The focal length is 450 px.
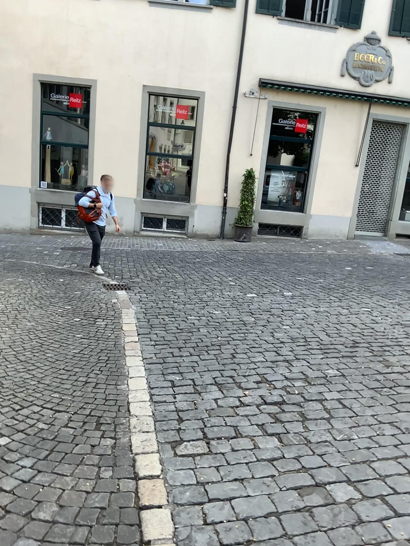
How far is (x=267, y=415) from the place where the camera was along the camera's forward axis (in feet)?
9.60

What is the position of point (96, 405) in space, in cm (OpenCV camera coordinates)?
(-72, 87, 297)

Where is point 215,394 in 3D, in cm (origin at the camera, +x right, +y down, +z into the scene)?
(7, 87, 322)

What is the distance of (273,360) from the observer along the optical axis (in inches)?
155

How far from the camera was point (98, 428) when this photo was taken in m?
2.66

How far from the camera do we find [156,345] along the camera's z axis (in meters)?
4.22

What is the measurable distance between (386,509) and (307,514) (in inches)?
14.3

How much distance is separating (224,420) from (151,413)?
46 centimetres

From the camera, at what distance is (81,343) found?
4.17 m

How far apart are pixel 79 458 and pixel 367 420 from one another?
5.79 feet

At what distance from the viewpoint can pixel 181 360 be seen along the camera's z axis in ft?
12.7

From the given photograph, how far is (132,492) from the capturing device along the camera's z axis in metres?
2.10

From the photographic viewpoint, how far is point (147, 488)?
2129 mm

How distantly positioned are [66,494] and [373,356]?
2960 millimetres

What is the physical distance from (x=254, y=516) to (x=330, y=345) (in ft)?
8.54

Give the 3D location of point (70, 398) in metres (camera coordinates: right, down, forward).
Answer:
(-0.90, 0.85, 3.03)

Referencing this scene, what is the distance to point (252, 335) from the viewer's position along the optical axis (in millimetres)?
4605
